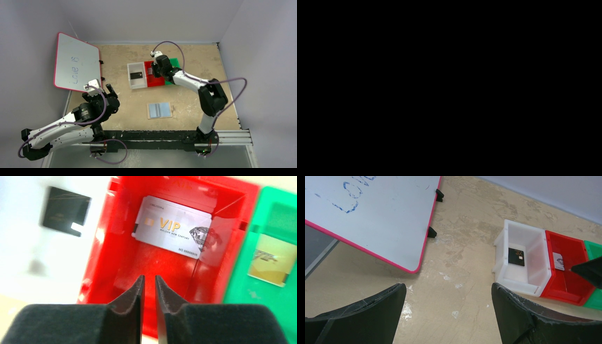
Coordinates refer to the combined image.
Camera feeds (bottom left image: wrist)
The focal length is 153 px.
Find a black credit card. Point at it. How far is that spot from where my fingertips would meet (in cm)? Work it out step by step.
Where the fingertips would meet: at (149, 278), depth ≈ 15.0 cm
Black credit card: at (64, 211), depth ≈ 20.0 cm
Forward = object depth - fingertip depth = 20.0 - 15.0 = 5.0 cm
Right of the fingertips ≈ -11.3 cm
Down from the fingertips ≈ -8.3 cm
Total distance = sqrt(forward^2 + right^2 + down^2) = sqrt(5.0^2 + (-11.3)^2 + (-8.3)^2) = 14.9 cm
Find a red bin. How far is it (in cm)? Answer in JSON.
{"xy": [116, 264], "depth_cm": 18.0}
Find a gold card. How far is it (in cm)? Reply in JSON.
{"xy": [271, 264], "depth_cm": 19.3}
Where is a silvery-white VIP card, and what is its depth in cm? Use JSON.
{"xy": [173, 226], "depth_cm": 19.3}
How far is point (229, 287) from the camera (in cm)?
12.5
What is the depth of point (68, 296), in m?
0.213
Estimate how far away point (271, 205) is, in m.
0.120
